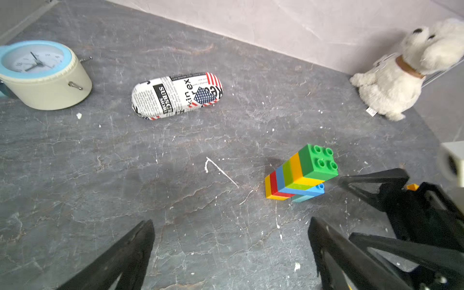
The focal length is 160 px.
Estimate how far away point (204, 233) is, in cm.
21.3
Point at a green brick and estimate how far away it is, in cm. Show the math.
Pixel: (319, 167)
Endpoints: (301, 165), (333, 159)
Span in the image = √((333 − 301)² + (165 − 159)²) = 33 px
True span ≈ 3.6 cm
Distance = focal length × true span ÷ span in the image = 160 × 3.6 ÷ 33 = 17.5 cm
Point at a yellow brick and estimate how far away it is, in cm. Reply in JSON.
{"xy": [300, 179], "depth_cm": 19.3}
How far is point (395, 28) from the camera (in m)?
0.50
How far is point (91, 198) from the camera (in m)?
0.20
